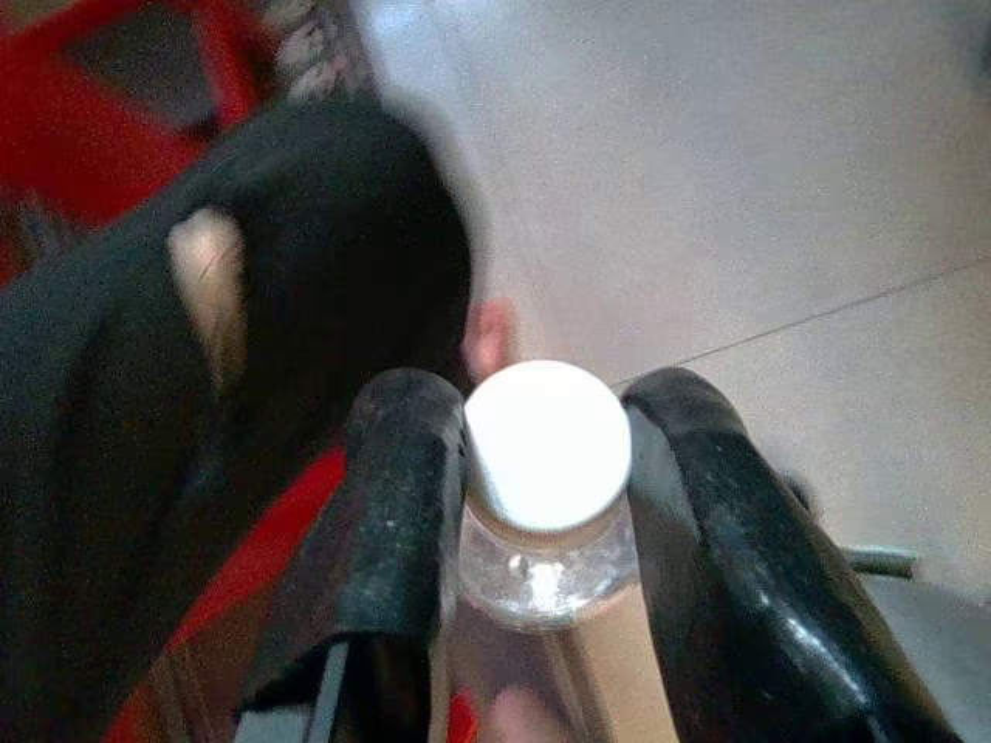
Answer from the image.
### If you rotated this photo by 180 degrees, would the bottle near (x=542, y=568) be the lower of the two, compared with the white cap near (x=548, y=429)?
No

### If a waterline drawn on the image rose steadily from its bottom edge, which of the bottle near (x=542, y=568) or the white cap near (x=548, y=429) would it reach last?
The white cap

